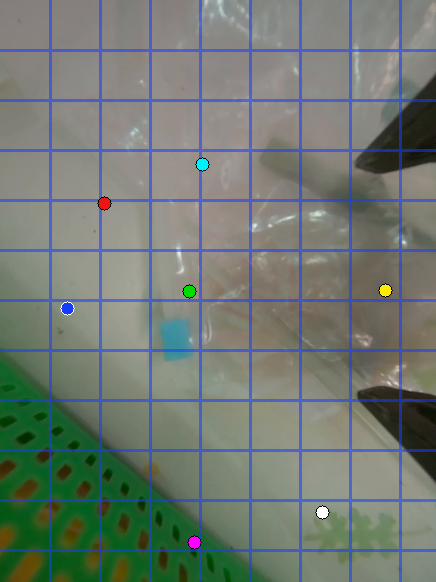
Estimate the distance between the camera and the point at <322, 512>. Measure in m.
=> 0.11 metres
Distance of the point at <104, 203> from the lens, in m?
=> 0.11 metres
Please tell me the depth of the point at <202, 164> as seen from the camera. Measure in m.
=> 0.11 metres
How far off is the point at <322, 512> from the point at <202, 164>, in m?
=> 0.16 metres
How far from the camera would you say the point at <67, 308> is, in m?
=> 0.11 metres
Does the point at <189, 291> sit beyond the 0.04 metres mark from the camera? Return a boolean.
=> true
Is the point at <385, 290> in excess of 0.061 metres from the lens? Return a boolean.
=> true
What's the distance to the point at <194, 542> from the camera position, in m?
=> 0.09 metres
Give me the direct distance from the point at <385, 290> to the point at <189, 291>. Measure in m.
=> 0.08 metres
